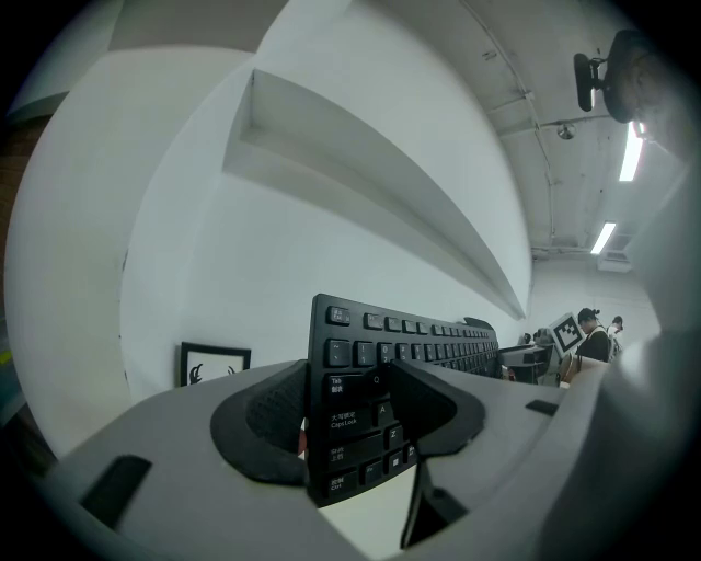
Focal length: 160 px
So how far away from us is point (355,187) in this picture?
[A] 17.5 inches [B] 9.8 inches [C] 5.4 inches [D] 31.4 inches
[A]

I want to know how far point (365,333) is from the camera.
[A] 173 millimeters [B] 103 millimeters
[B]

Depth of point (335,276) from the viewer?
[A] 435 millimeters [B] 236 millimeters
[A]

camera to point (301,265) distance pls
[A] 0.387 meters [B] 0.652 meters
[A]

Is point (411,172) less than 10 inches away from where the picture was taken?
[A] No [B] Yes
[A]

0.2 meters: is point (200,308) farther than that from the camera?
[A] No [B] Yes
[B]

